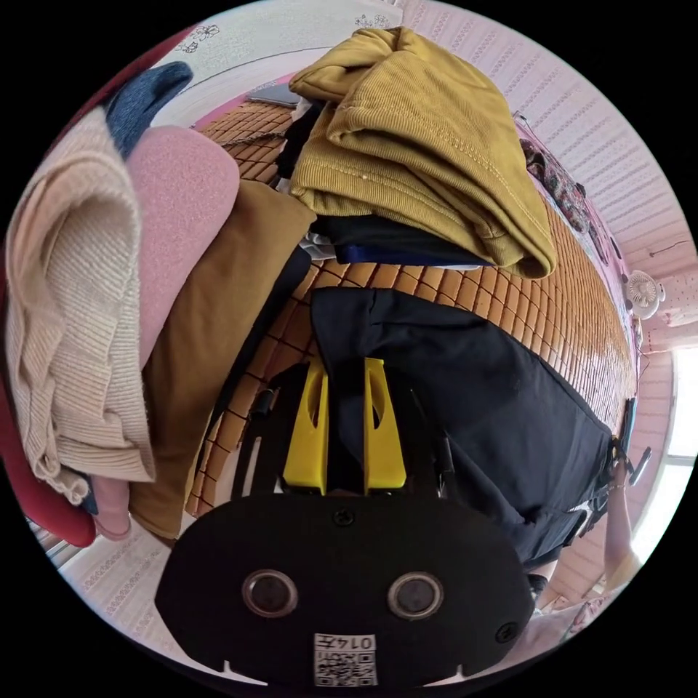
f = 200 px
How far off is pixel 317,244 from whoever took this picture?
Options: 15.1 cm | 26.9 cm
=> 15.1 cm
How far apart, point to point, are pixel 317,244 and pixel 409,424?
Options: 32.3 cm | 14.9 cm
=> 14.9 cm
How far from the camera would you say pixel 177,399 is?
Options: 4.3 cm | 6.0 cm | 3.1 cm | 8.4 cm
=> 8.4 cm
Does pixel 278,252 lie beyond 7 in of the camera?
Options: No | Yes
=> No
